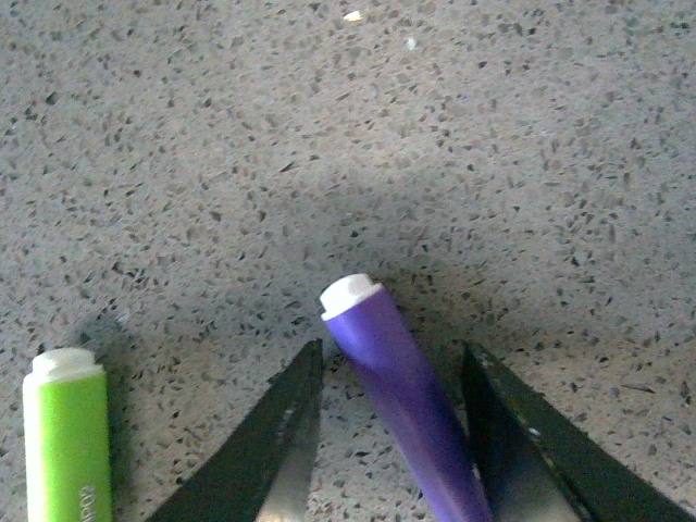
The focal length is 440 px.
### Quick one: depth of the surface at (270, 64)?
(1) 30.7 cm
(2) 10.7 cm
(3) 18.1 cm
(2) 10.7 cm

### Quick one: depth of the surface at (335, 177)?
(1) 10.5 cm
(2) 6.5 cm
(1) 10.5 cm

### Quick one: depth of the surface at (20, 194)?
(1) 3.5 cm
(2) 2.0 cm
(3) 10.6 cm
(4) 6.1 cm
(3) 10.6 cm

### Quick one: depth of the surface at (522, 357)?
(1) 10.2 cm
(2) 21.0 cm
(1) 10.2 cm

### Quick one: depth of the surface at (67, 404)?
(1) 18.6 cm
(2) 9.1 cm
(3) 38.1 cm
(2) 9.1 cm

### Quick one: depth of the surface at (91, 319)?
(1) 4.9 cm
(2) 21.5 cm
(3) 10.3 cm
(3) 10.3 cm

